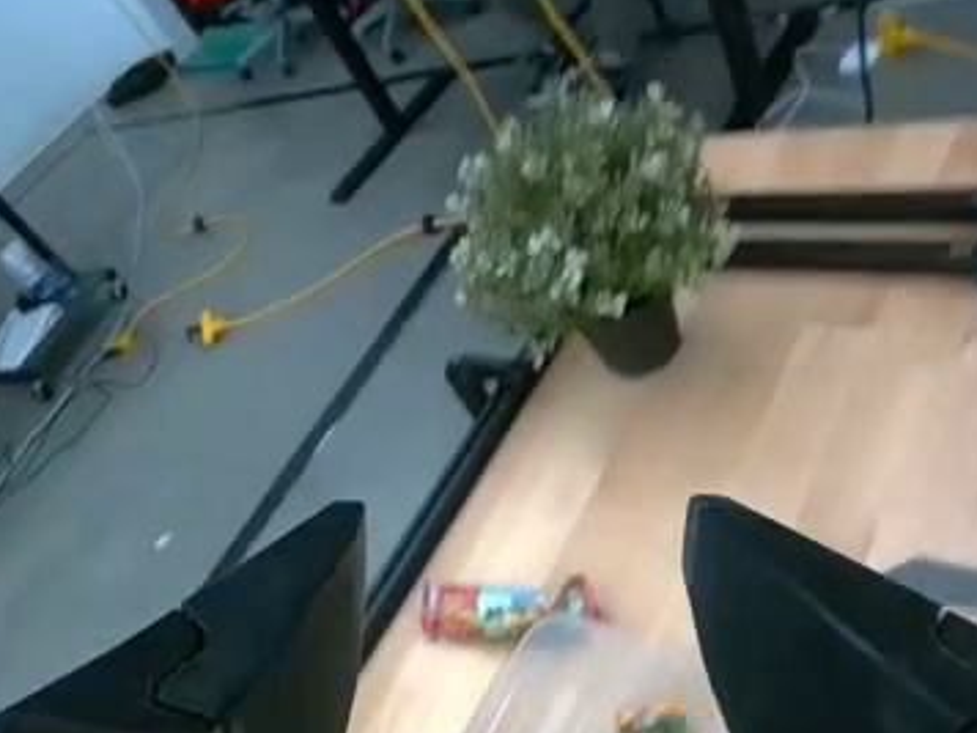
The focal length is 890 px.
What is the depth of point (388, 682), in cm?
61.8
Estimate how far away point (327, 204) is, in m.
3.30
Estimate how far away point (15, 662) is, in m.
2.27
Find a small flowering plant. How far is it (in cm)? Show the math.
Location: (591, 207)
Opposite edges: (453, 265), (701, 147)
Apparent size = √((701 - 453)² + (265 - 147)²) = 275 px
Actual size ≈ 19.0 cm
Distance = focal length × actual size / apparent size = 890 × 19.0 / 275 = 61.5 cm
